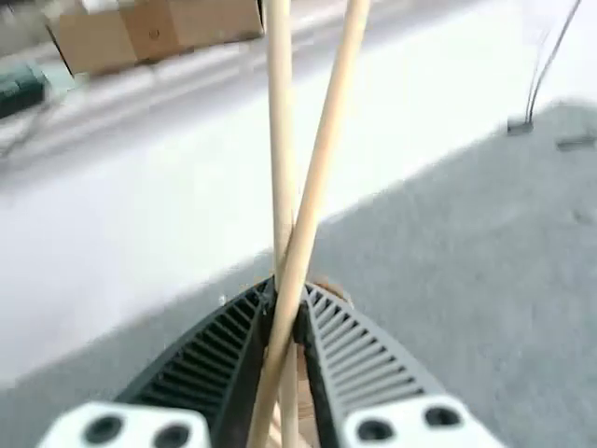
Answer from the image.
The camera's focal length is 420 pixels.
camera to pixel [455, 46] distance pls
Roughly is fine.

22 inches

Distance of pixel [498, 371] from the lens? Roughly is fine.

15 inches

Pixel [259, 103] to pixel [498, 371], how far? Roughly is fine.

14 inches

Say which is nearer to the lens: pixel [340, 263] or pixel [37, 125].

Pixel [37, 125]

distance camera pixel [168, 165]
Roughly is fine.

18 inches

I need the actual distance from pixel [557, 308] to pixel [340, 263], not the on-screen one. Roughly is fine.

9 inches

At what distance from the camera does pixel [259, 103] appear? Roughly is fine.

18 inches

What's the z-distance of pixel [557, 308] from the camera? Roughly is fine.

16 inches

